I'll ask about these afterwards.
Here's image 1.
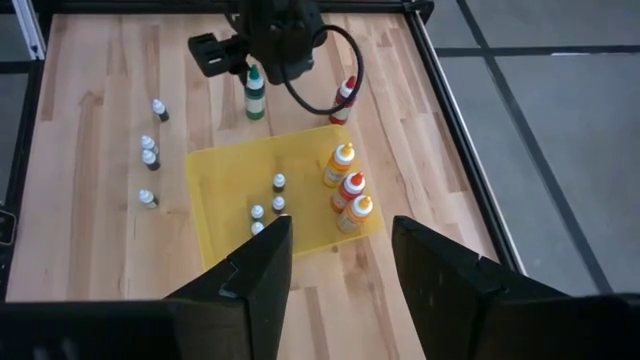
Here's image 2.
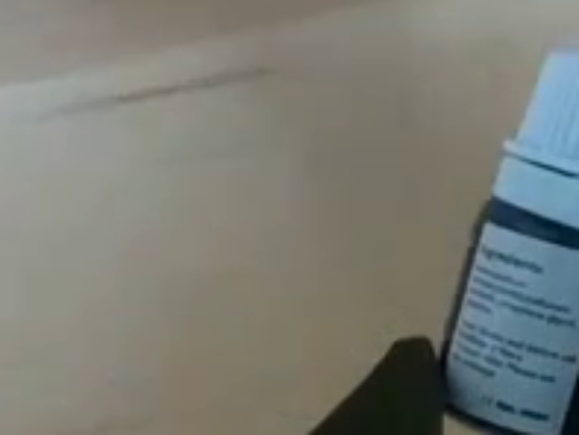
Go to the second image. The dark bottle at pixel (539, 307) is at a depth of 0.09 m.
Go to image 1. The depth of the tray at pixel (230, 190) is 0.53 m.
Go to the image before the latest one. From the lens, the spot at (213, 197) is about 0.52 m away.
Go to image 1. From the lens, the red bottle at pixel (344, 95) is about 0.53 m away.
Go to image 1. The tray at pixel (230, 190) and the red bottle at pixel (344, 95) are 0.24 m apart.
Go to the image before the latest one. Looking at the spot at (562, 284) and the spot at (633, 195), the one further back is the spot at (633, 195).
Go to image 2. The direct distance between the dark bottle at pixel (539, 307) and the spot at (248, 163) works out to 0.04 m.
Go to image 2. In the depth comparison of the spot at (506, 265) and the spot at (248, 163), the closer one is the spot at (506, 265).
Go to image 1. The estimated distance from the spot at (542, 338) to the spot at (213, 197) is 0.51 m.
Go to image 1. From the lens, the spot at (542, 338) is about 0.05 m away.
